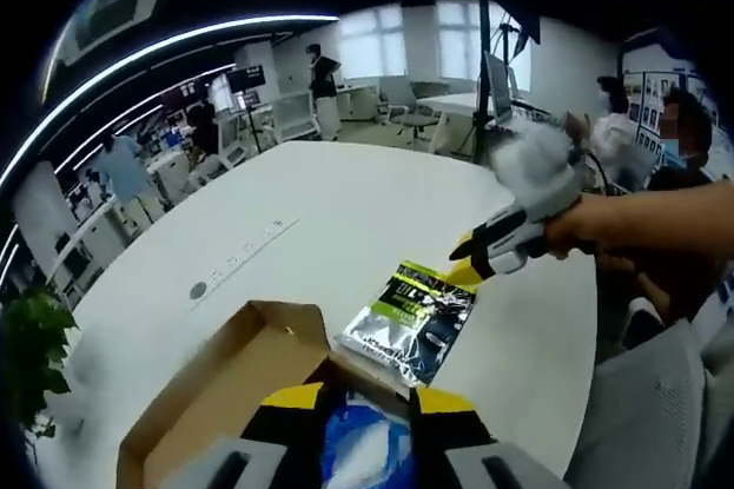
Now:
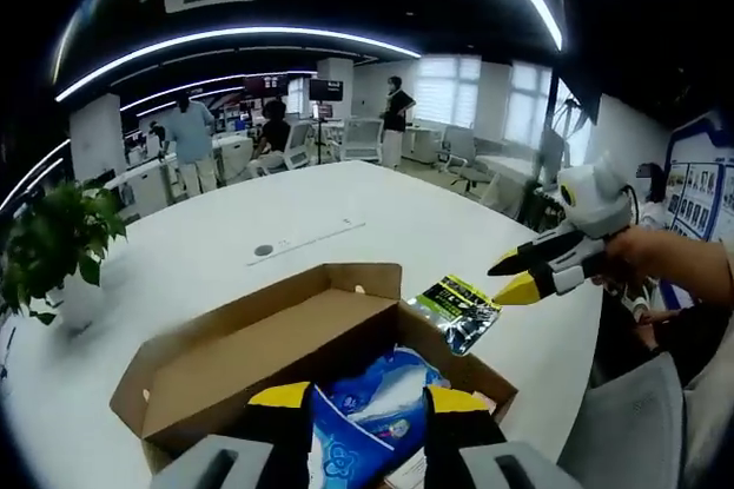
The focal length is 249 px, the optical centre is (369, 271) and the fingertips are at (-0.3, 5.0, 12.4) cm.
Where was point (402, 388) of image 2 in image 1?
[362, 454]
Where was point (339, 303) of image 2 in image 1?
[276, 350]
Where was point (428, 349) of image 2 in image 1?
[381, 398]
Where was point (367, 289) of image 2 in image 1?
[295, 332]
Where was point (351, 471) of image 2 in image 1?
out of view
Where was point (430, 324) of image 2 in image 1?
[375, 370]
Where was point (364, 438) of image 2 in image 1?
out of view
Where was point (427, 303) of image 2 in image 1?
[383, 310]
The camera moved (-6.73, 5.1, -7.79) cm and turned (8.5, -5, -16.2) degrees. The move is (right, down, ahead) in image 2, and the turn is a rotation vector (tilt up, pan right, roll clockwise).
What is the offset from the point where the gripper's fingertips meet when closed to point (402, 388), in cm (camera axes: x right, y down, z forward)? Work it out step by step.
In image 1: (362, 454)
Lens distortion: too large to triangulate
Estimated depth ≈ 21.4 cm
Right of the camera ≈ 3.1 cm
Down from the camera ≈ 10.9 cm
Offset = (right, down, depth) - fingertips = (3.1, 10.9, 21.4) - (-0.3, 5.0, 12.4) = (3.4, 5.9, 9.0) cm
Would closing now pinch that exact spot? no
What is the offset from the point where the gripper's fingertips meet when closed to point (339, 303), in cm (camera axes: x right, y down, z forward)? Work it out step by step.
In image 1: (276, 350)
Lens distortion: too large to triangulate
Estimated depth ≈ 29.7 cm
Right of the camera = (x - centre x) * depth / focal length = (339 - 369) * 29.7 / 249 = -3.6 cm
Down from the camera = (y - centre y) * depth / focal length = (303 - 271) * 29.7 / 249 = 3.8 cm
Offset = (right, down, depth) - fingertips = (-3.6, 3.8, 29.7) - (-0.3, 5.0, 12.4) = (-3.3, -1.2, 17.3) cm
Would closing now pinch that exact spot? no
